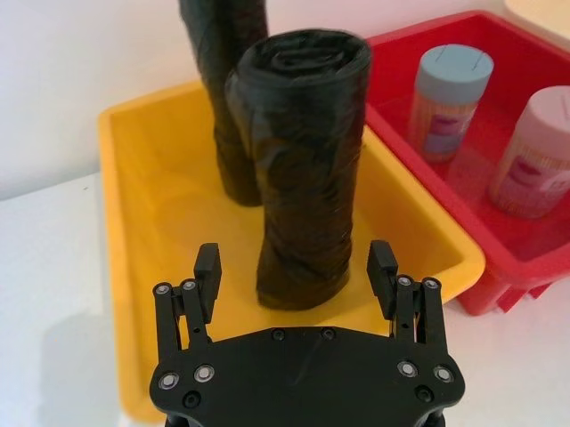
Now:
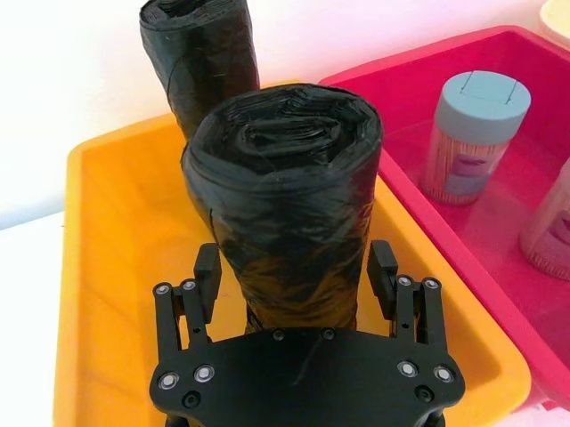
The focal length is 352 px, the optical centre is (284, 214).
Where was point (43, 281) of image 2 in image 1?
[72, 234]
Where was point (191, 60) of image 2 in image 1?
[221, 23]
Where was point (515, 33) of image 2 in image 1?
[483, 16]
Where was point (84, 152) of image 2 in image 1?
[112, 116]
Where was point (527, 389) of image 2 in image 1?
[482, 266]
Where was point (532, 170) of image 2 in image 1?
[499, 134]
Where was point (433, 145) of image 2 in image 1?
[414, 109]
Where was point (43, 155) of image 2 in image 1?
[70, 122]
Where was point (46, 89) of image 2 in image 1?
[78, 60]
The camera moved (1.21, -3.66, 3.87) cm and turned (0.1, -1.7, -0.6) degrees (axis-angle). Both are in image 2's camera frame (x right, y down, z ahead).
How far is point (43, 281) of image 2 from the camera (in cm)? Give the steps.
In image 1: (72, 234)
Lens distortion: small
With the camera's turn undone = (72, 234) rotated by (-0.1, 1.7, 0.6) degrees = (86, 232)
Shift in y = 232 - 281 = -49 px
Pixels from centre = 232 - 214 = 18 px
Depth = (focal length × move down - pixels from centre × move ahead) / shift = (352 × (-3.66) - 18 × 3.87) / (-49) = (-1288.32 - 69.66) / (-49) = -1357.98 / (-49) = 27.7 cm
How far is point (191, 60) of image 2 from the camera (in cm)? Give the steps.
In image 1: (221, 23)
Lens distortion: small
With the camera's turn undone = (221, 23) rotated by (-0.1, 1.7, 0.6) degrees = (234, 24)
Shift in x = 234 - 191 = 43 px
Pixels from centre = 234 - 284 = -50 px
Depth = (focal length × move right - pixels from centre × move ahead) / shift = (352 × 1.21 - (-50) × 3.87) / 43 = (425.92 - (-193.5)) / 43 = 619.42 / 43 = 14.4 cm
